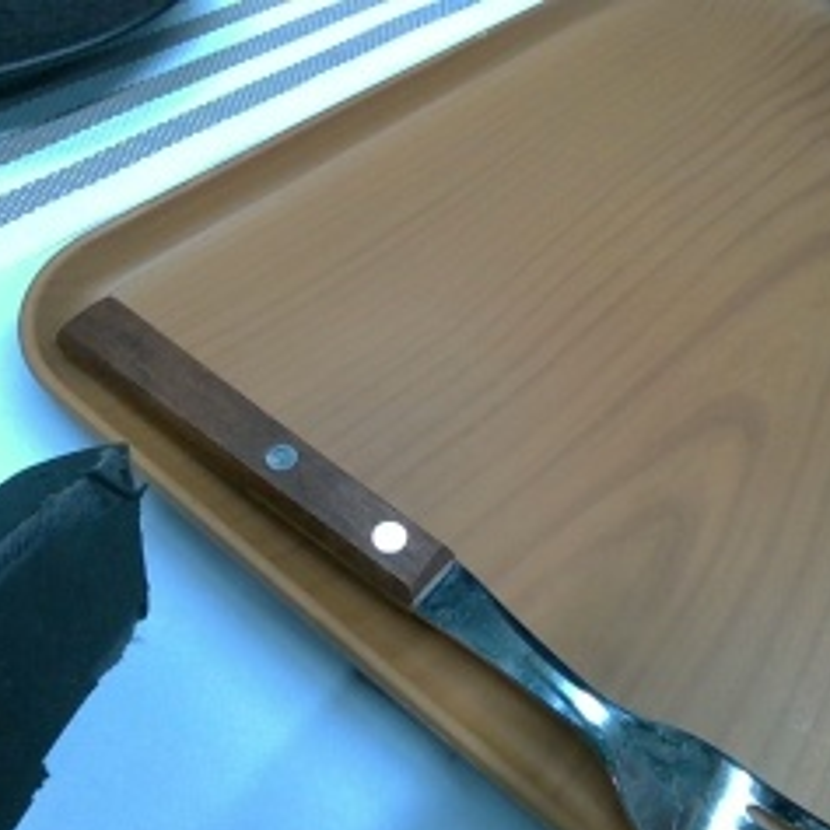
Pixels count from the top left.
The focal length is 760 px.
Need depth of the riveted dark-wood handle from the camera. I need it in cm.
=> 15.4 cm
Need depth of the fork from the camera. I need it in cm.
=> 12.9 cm
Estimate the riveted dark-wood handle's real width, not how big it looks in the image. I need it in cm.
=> 1.5 cm
